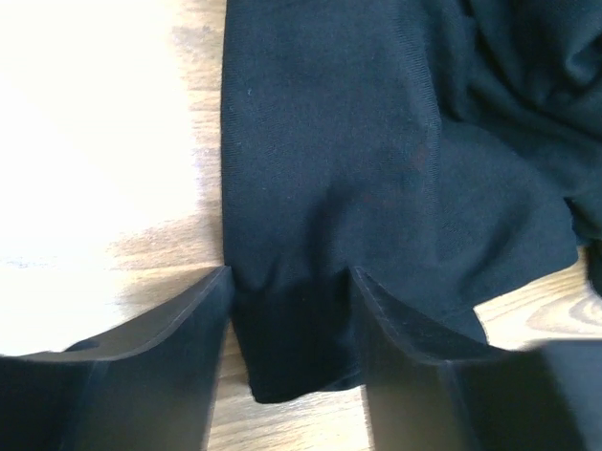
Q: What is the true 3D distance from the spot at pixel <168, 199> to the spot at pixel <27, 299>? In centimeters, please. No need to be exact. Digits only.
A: 6
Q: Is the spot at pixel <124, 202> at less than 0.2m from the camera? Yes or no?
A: Yes
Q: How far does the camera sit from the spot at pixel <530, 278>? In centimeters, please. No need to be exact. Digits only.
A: 18
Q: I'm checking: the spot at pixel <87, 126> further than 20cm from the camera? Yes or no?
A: No
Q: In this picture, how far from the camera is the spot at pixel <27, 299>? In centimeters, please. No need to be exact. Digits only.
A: 13
